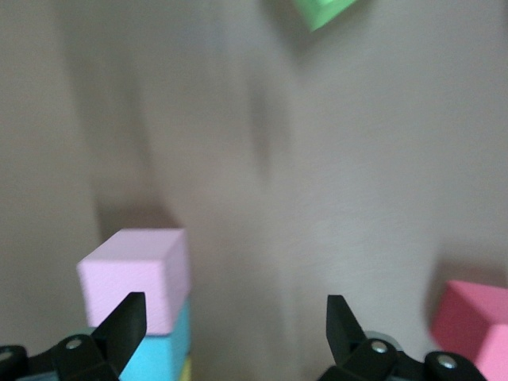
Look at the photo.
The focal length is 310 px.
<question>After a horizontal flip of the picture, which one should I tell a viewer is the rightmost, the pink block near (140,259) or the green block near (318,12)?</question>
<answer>The pink block</answer>
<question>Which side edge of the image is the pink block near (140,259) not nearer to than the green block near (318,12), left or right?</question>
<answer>Right</answer>
